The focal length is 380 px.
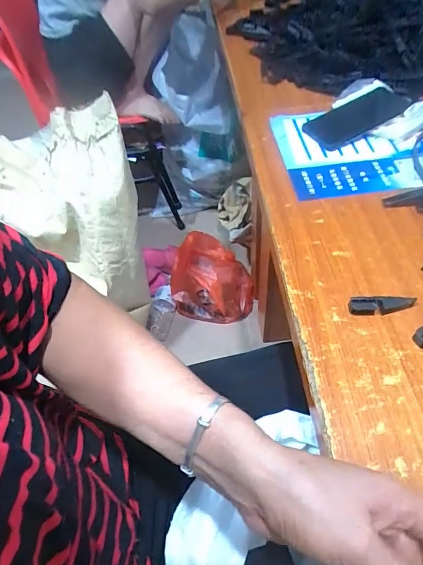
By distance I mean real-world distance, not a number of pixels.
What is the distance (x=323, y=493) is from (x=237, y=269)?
91.4 centimetres

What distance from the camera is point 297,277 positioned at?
433 millimetres

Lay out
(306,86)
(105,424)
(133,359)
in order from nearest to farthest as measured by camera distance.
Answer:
(133,359)
(105,424)
(306,86)

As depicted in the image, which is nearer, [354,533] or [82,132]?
[354,533]

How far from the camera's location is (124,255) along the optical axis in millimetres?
780

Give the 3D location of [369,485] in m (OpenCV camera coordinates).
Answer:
(0.094, 0.121, 0.228)

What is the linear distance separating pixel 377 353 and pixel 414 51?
0.63 metres

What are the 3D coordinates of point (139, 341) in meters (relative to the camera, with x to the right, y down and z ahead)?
(-0.055, 0.045, 0.290)

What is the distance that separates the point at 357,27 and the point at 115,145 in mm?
516

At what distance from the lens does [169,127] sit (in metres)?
1.05

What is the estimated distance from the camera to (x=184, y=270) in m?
1.10

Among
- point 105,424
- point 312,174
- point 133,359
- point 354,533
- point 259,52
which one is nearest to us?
point 354,533

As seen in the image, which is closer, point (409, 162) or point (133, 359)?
point (133, 359)

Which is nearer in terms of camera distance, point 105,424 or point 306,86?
point 105,424

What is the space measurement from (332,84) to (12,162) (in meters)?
0.74

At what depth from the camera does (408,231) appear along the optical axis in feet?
1.54

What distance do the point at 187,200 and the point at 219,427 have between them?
1.19m

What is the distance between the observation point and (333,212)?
49.7 cm

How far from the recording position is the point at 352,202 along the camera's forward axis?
1.668ft

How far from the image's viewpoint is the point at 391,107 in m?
0.67

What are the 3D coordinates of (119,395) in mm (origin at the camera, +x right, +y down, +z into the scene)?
(-66, 81, 275)

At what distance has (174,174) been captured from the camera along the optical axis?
126.3 centimetres

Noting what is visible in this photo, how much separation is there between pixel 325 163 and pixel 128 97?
0.68 m
